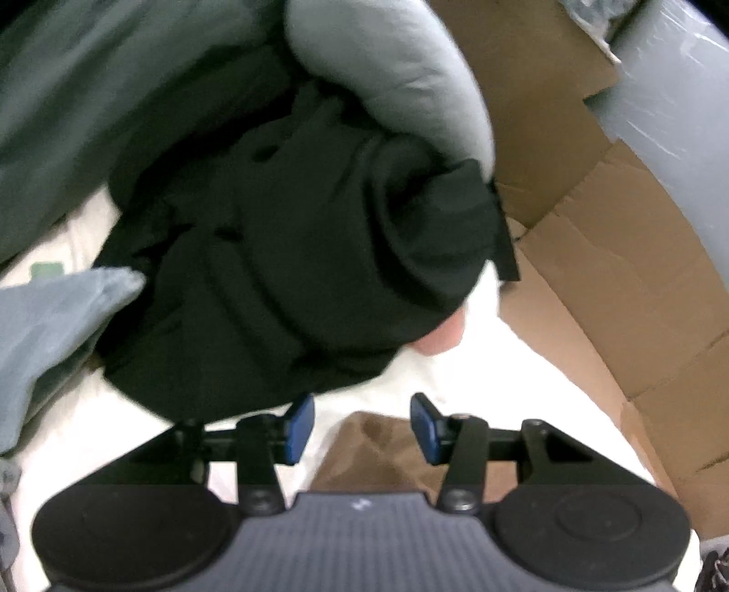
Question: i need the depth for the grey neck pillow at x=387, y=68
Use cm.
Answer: Its depth is about 16.0 centimeters.

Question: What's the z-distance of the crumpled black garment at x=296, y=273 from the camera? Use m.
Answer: I'd say 0.154 meters.

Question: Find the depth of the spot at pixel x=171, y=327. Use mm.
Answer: It's roughly 160 millimeters from the lens.

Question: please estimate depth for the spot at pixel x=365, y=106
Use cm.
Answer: About 18.4 centimeters.

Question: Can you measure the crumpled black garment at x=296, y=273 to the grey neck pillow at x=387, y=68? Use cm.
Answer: Estimated: 13.4 centimeters.

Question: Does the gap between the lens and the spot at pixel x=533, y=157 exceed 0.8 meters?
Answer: No

